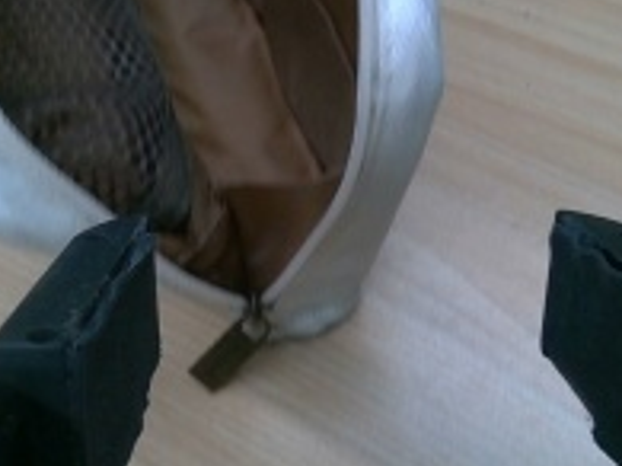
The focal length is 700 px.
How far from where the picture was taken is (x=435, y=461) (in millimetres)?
180

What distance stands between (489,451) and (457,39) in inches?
5.97

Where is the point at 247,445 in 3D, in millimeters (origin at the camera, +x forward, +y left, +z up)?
(184, 17, -56)

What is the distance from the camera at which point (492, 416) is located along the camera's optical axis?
0.186 metres

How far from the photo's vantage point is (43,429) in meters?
0.069

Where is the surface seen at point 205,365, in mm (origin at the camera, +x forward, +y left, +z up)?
(186, 28, -35)

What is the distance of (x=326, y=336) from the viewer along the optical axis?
19.9 cm

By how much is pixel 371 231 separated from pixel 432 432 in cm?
6.1

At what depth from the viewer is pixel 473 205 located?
0.221 meters

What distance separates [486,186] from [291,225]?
0.290ft

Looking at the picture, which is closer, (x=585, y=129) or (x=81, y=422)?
(x=81, y=422)

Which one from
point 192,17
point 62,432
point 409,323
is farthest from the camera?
point 192,17

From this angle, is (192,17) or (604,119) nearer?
(604,119)

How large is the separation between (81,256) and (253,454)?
0.361ft

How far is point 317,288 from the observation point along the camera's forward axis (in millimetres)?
176

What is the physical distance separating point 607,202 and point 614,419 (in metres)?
0.148

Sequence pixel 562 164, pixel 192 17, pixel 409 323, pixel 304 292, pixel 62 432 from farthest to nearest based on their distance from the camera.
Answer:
pixel 192 17, pixel 562 164, pixel 409 323, pixel 304 292, pixel 62 432

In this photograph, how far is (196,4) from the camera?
0.272m

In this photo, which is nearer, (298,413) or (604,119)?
(298,413)

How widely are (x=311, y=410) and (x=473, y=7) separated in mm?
170

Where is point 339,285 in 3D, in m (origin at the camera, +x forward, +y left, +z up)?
(0.181, -0.007, -0.014)

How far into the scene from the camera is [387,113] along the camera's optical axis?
0.437 ft

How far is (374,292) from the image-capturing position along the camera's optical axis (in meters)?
0.206
